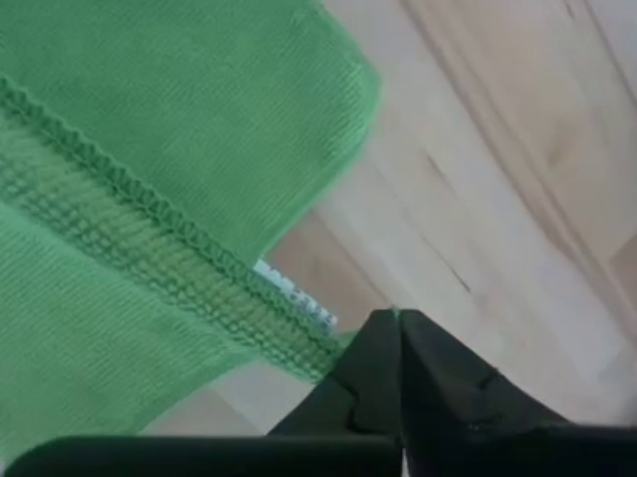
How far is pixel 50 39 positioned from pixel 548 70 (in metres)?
0.193

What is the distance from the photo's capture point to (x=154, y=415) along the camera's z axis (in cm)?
20.2

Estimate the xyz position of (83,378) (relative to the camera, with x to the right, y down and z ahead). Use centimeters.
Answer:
(-8.5, 5.1, 19.1)

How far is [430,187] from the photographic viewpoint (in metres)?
0.218

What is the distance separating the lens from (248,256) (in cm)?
20.2

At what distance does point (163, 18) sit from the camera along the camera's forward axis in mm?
176

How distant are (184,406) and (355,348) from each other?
14.6 cm

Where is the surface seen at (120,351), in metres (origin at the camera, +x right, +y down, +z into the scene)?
(-0.071, 0.041, 0.189)

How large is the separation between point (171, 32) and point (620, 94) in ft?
0.645

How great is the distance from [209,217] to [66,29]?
0.077m

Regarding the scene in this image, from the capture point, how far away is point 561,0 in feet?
0.704

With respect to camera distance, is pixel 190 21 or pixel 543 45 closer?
pixel 190 21

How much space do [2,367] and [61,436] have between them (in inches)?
1.45

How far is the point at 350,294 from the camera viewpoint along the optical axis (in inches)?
8.66

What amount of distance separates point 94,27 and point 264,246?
0.310ft

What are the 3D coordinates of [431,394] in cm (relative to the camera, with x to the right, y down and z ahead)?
(1.6, 2.2, 7.2)

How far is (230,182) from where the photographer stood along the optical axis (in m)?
0.195

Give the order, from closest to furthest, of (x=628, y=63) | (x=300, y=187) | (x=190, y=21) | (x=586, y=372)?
(x=190, y=21)
(x=300, y=187)
(x=628, y=63)
(x=586, y=372)

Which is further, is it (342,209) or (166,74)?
(342,209)

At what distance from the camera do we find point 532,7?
21.2 centimetres

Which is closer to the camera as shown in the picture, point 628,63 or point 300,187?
point 300,187

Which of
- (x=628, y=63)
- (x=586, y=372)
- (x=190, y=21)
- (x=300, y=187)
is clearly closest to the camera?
(x=190, y=21)

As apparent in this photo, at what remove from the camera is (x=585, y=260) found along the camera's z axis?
0.249 meters
